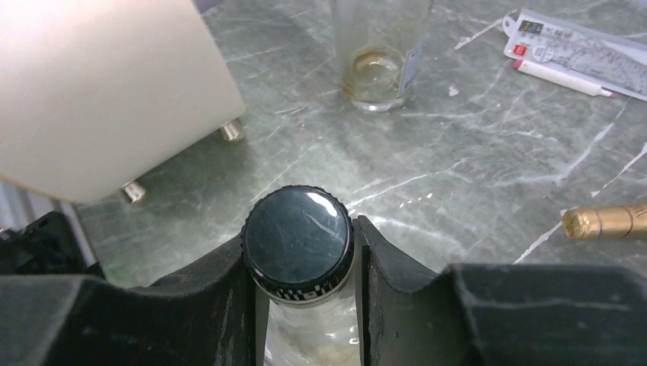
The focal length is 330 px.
Which way the black cap at <297, 229> moves to reach the plastic packet at <600, 57>, left or right in the image: right.
Looking at the image, the black cap at <297, 229> is positioned relative to the plastic packet at <600, 57> in this vertical direction: down.
toward the black cap at <297, 229>, the camera-relative depth direction for the plastic packet at <600, 57>: closer
